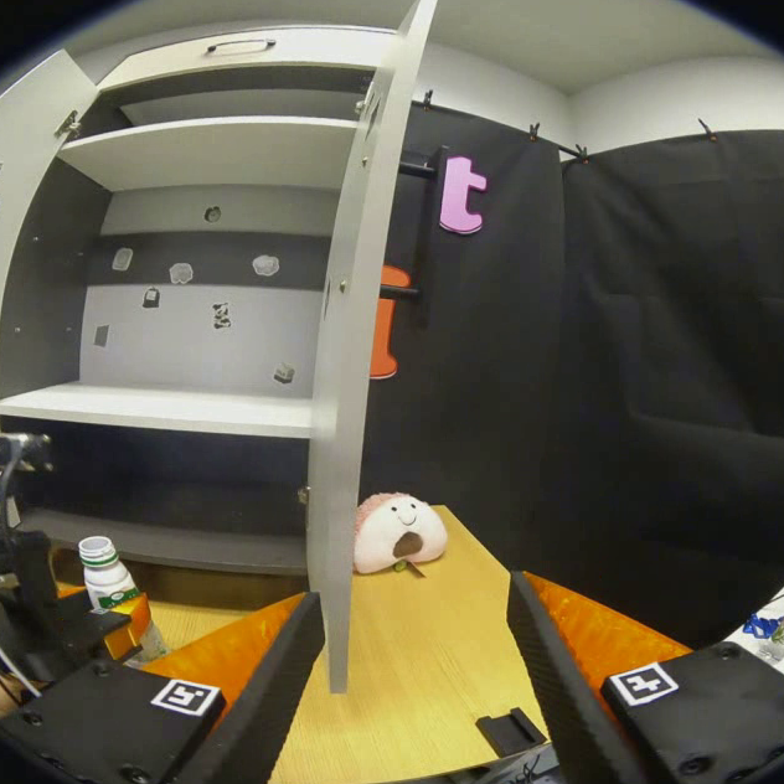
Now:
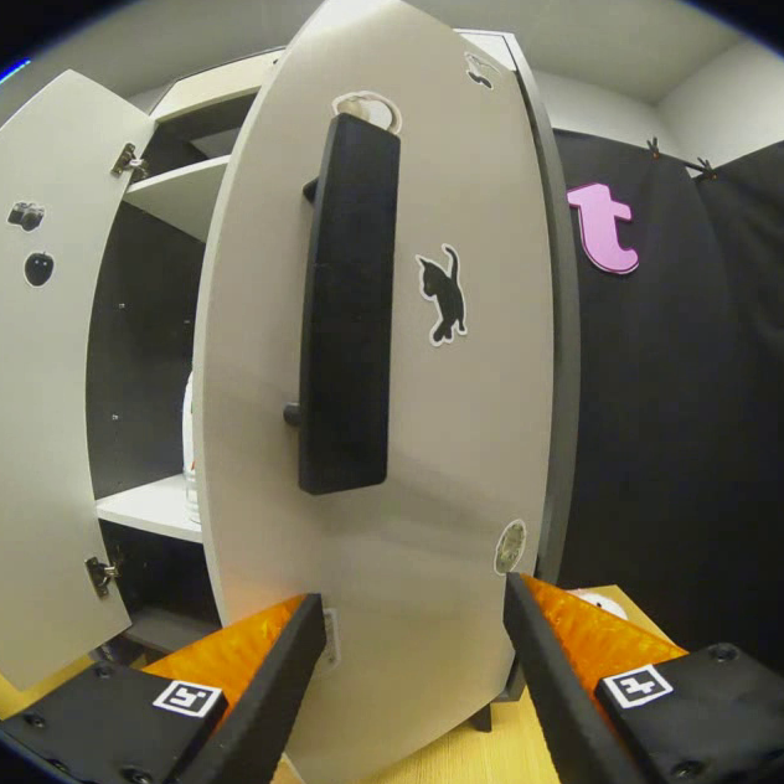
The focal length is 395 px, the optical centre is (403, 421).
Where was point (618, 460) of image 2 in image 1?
[437, 391]
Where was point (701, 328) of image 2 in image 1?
[531, 286]
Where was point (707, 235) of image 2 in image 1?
[559, 209]
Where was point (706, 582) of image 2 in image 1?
[530, 510]
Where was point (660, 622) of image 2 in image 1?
[487, 543]
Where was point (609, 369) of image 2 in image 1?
[435, 312]
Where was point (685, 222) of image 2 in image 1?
[538, 197]
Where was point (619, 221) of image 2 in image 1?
[472, 190]
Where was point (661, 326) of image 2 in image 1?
[491, 281]
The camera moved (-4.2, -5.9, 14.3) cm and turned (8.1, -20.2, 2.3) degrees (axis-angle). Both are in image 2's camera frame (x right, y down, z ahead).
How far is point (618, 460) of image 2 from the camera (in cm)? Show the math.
Match in image 1: (437, 391)
Lens distortion: too large to triangulate
Depth ~ 77.7 cm
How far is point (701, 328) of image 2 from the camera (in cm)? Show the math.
Match in image 1: (531, 286)
Lens distortion: too large to triangulate
Depth ~ 73.6 cm
